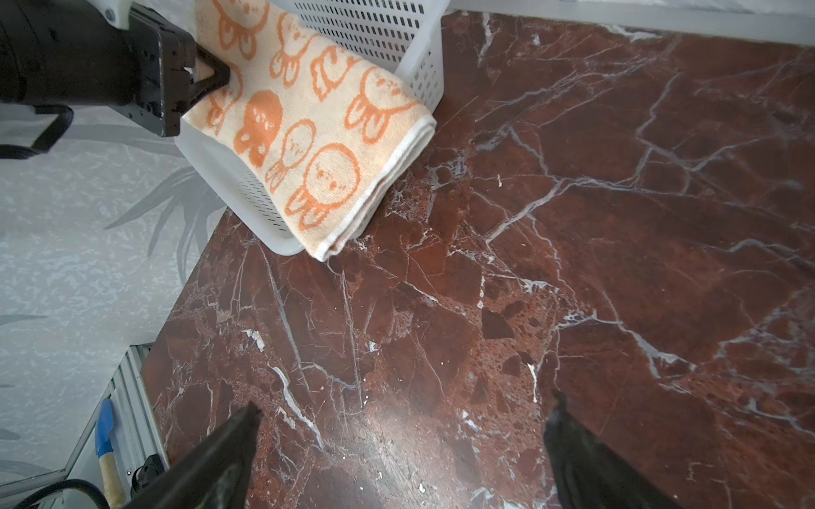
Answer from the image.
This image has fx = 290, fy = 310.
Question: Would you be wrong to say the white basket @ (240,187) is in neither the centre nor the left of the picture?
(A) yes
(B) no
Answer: (A) yes

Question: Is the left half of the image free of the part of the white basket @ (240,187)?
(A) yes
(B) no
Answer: (B) no

